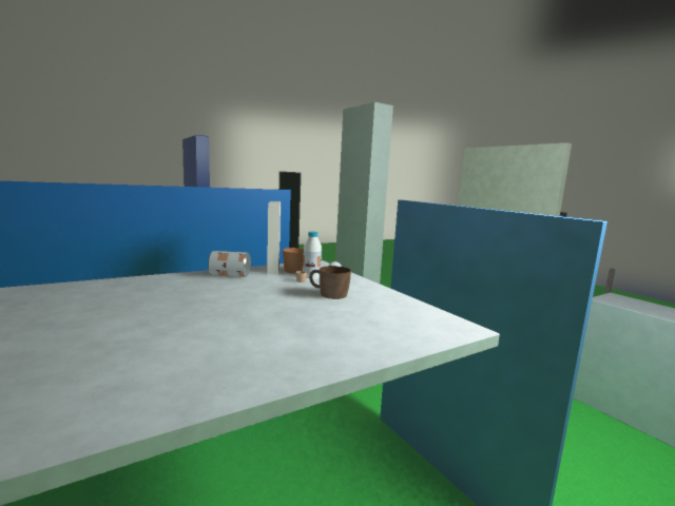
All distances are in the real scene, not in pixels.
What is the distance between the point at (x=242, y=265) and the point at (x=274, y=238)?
13.3 cm

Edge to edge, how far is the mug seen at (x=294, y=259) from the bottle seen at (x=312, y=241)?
1.5 cm

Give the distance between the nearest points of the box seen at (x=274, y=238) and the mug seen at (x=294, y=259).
1.1 cm

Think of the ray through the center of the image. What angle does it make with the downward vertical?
79 degrees

